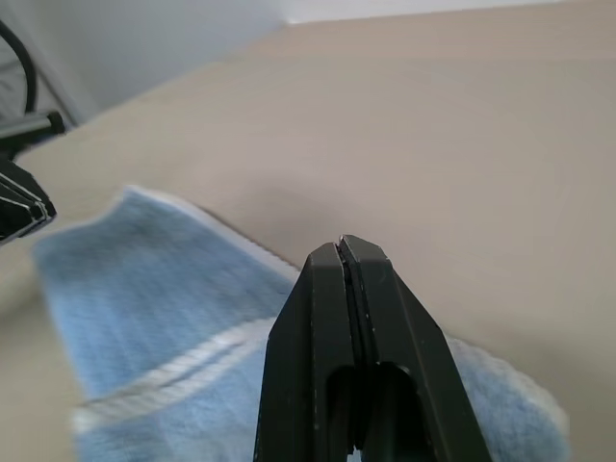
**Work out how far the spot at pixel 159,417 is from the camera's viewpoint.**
162 millimeters

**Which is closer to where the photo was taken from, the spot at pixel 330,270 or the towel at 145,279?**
The spot at pixel 330,270

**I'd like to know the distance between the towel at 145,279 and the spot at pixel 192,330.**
67 millimeters

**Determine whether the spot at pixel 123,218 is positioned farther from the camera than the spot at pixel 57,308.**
Yes

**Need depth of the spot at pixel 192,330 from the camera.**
196 millimeters

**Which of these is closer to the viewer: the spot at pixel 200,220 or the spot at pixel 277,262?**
The spot at pixel 277,262

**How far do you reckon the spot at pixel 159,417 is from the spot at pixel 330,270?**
132 millimeters

